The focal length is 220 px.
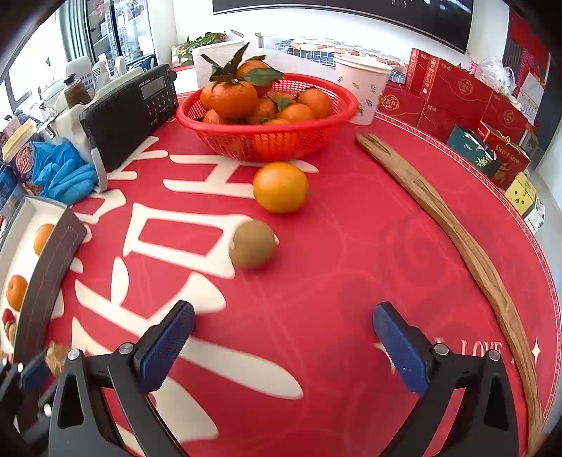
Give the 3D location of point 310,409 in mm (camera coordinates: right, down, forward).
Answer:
(14, 85, 84)

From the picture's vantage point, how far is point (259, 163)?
182 millimetres

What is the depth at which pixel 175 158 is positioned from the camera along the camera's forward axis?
19.3 cm

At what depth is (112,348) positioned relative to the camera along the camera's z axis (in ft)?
0.31

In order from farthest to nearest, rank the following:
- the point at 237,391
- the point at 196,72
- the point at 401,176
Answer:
the point at 196,72 → the point at 401,176 → the point at 237,391

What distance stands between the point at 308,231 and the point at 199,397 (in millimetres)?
121

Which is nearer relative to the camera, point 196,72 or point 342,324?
point 342,324

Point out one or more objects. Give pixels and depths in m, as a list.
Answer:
- brown round fruit [253,244]: 0.113 m
- yellow-orange citrus [281,187]: 0.127 m

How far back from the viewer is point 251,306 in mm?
115

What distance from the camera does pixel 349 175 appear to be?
175 millimetres

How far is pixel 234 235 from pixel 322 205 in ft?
0.23

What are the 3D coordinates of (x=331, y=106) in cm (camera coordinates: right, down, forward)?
(5.0, -13.8, 18.9)

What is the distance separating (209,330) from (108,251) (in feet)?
0.36

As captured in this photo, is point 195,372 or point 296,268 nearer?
point 195,372

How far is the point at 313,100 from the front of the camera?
17.9 centimetres

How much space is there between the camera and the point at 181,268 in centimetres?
12.7

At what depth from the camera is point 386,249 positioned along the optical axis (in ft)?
0.44

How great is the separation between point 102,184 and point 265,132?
0.565 ft
